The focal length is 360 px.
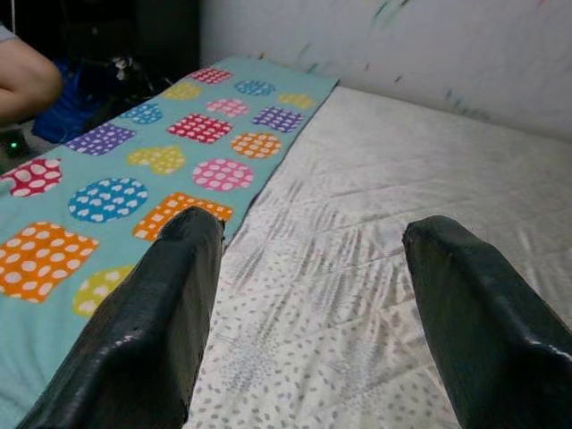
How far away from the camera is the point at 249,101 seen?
1085 millimetres

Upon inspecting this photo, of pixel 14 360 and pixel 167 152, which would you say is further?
pixel 167 152

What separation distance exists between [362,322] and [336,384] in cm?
10.6

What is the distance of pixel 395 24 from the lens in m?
1.200

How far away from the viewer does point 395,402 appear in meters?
0.444

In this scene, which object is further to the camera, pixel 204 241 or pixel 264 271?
pixel 264 271

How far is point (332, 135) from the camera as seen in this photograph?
3.273 feet

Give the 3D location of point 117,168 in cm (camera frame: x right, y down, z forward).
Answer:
(-34.6, -9.1, 75.0)

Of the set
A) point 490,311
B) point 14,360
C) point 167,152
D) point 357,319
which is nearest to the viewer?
point 490,311

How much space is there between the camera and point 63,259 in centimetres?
55.3

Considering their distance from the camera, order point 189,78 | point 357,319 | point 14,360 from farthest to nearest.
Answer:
point 189,78 > point 357,319 > point 14,360

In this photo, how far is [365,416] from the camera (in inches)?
16.85

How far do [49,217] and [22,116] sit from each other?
49.2 centimetres

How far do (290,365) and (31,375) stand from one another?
0.298 m

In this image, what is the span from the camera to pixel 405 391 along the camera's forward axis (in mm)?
457

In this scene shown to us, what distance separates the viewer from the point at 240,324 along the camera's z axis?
0.504 m

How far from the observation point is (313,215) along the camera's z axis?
711 mm

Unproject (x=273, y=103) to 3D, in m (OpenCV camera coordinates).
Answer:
(-0.039, -0.328, 1.097)

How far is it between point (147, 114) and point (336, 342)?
754 mm

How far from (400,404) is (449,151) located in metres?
0.770

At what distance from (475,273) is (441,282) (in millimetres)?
14

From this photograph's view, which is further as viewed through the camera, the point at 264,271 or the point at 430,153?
the point at 430,153

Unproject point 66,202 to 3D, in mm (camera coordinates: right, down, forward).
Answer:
(-393, -18, 653)
